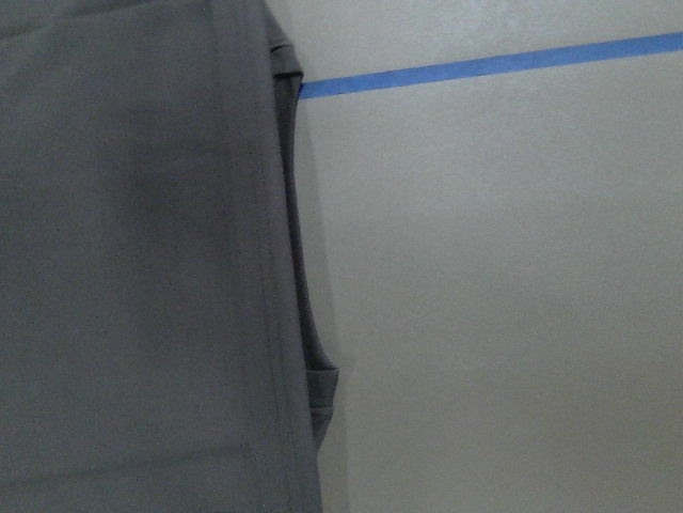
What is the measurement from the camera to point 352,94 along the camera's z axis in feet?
0.92

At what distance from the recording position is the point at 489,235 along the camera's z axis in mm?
259

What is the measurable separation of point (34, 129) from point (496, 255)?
0.29 m

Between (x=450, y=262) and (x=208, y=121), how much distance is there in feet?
0.53

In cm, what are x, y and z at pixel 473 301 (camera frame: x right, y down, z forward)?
(6.8, 2.4, 25.6)

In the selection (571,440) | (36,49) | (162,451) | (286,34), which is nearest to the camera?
(571,440)

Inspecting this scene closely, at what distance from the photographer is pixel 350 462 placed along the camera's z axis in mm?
254

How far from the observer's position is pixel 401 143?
0.27 metres

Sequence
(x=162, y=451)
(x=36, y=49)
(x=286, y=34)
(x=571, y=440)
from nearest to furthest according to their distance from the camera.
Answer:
(x=571, y=440), (x=162, y=451), (x=286, y=34), (x=36, y=49)

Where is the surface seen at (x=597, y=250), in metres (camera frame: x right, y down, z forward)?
(0.129, -0.002, 0.251)

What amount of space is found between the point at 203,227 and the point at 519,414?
0.639 feet

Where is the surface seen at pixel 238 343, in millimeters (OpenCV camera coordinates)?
(-57, 48, 269)

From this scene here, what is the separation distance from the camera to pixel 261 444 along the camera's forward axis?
10.27 inches

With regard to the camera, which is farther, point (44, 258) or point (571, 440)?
point (44, 258)

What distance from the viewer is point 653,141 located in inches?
9.96

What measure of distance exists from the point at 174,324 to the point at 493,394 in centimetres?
17.5

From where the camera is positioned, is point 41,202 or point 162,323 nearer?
point 162,323

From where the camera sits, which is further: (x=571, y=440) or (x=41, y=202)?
(x=41, y=202)

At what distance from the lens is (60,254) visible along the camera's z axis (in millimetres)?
291

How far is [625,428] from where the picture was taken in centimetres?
23.9

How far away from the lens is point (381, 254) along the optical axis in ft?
0.87

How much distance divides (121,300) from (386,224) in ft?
0.52

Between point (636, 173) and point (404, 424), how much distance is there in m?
0.17
